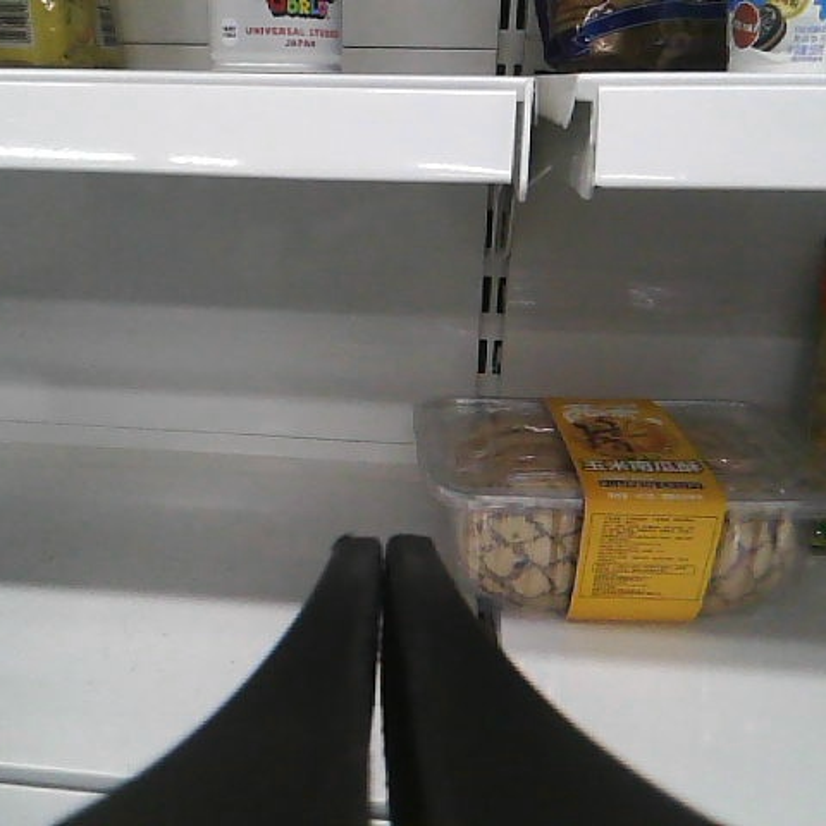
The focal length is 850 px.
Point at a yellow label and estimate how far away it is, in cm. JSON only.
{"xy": [654, 499], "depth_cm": 44.7}
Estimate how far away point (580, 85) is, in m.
0.245
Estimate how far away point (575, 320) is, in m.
0.639
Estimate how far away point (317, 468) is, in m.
0.683
